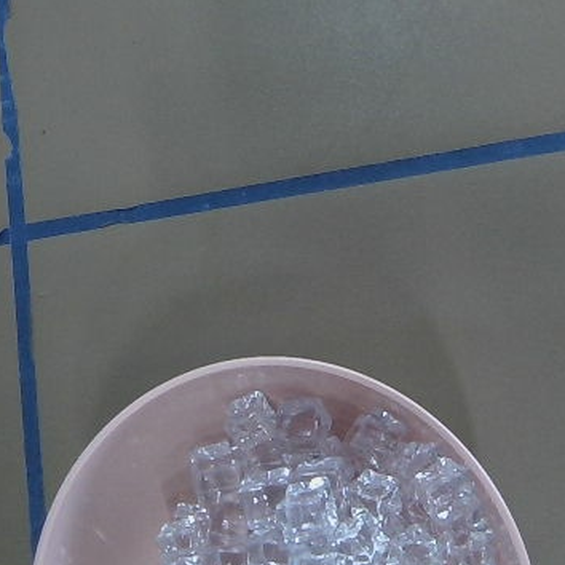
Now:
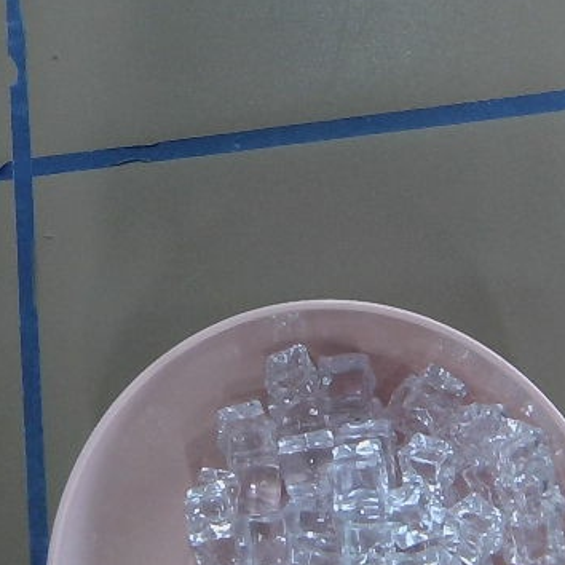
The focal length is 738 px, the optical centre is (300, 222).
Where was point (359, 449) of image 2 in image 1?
[312, 485]
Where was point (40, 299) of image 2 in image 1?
[37, 351]
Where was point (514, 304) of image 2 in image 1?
[463, 343]
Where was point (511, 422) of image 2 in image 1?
[442, 459]
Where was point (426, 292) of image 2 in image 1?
[382, 335]
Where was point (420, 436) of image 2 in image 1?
[369, 472]
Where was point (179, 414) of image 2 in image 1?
[151, 457]
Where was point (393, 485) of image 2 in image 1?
[343, 518]
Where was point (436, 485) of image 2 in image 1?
[379, 518]
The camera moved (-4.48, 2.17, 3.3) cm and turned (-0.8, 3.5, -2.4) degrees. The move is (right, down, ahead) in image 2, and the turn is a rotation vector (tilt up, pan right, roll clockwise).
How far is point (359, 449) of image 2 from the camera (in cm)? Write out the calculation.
Match in image 1: (312, 485)
Lens distortion: small
With the camera's turn undone = (312, 485) rotated by (0.8, -3.5, 2.4) degrees = (256, 473)
Shift in x = 256 - 359 = -103 px
Pixels from centre = 256 - 300 = -44 px
Depth = (focal length * move right - pixels from centre * move ahead) / shift = (738 * (-4.48) - (-44) * 3.3) / (-103) = (-3306.24 - (-145.2)) / (-103) = -3161.04 / (-103) = 30.7 cm
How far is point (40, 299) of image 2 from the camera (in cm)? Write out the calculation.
Match in image 1: (37, 351)
Lens distortion: small
With the camera's turn undone = (37, 351) rotated by (0.8, -3.5, 2.4) degrees = (-19, 331)
Shift in x = -19 - 40 = -59 px
Pixels from centre = -19 - 300 = -319 px
Depth = (focal length * move right - pixels from centre * move ahead) / shift = (738 * (-4.48) - (-319) * 3.3) / (-59) = (-3306.24 - (-1052.7)) / (-59) = -2253.54 / (-59) = 38.2 cm
